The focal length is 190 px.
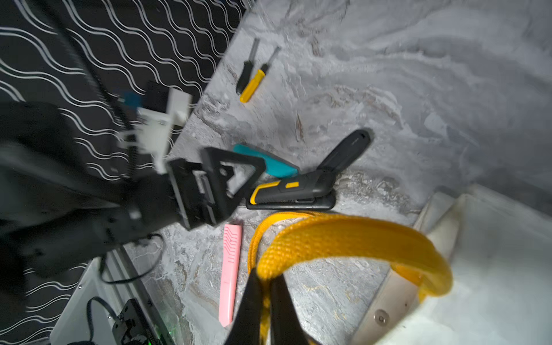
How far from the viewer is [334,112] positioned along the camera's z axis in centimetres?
32.3

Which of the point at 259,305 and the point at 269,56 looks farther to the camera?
the point at 269,56

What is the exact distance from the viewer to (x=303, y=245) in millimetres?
75

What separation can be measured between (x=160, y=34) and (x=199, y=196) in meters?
0.47

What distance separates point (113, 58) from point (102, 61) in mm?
20

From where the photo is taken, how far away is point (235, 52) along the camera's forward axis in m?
0.48

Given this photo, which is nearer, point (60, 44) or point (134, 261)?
point (60, 44)

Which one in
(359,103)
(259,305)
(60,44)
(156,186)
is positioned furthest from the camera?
(60,44)

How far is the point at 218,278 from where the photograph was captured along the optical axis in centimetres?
32.5

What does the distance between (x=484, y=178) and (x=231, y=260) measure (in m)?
0.35

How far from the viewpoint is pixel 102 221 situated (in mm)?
166

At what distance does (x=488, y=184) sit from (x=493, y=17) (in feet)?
0.73

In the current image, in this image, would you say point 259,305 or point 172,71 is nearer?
point 259,305

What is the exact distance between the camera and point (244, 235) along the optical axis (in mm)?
327

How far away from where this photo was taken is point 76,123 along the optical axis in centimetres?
39.6

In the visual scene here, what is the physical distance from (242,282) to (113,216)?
210mm

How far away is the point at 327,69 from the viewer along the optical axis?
1.157ft

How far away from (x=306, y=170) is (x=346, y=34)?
25.1 centimetres

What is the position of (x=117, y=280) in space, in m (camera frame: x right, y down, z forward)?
(-0.338, 0.230, 0.430)

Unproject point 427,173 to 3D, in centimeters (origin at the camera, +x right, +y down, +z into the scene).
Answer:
(20.1, 0.4, 24.5)

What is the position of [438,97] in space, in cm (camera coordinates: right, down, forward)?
(23.3, -9.3, 26.5)

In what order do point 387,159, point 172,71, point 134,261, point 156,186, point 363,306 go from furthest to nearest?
point 172,71 → point 134,261 → point 387,159 → point 363,306 → point 156,186

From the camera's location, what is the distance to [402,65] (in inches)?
11.72
